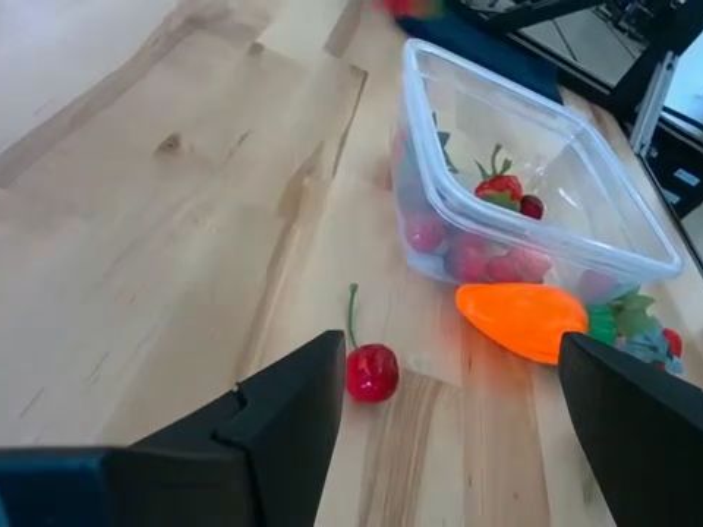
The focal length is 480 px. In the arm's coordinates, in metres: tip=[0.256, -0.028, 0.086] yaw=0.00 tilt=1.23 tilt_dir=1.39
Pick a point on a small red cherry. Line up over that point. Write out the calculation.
Small red cherry: at (371, 372)
Where the gripper would land: (338, 479)
Offset right in the image ≈ 0.002 m
Offset up in the image ≈ 0.032 m
Image right, in the arm's axes = (cos(yaw), sin(yaw)) = (cos(0.00), sin(0.00)) = (1.000, 0.000)
Image up, in the arm's axes = (-sin(yaw), cos(yaw)) = (0.000, 1.000)
Move = offset right × image right + offset up × image up = 0.002 × (1.000, 0.000) + 0.032 × (0.000, 1.000) = (0.002, 0.032) m
Target = tip + move = (0.256, -0.028) + (0.002, 0.032) = (0.258, 0.004) m
Length of the move = √(0.002² + 0.032²) = 0.032 m
Already lined up (within 0.02 m)? 0.032 ≥ 0.02, so no
